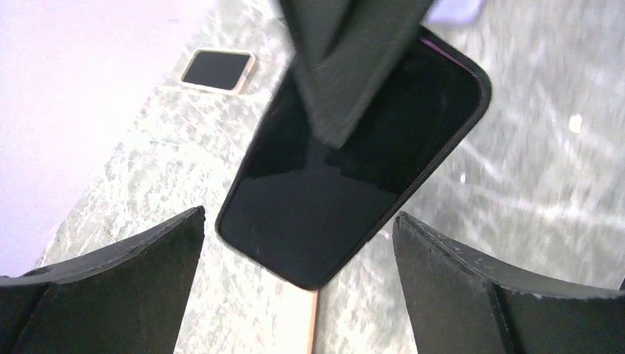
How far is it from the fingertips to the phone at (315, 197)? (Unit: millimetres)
15 millimetres away.
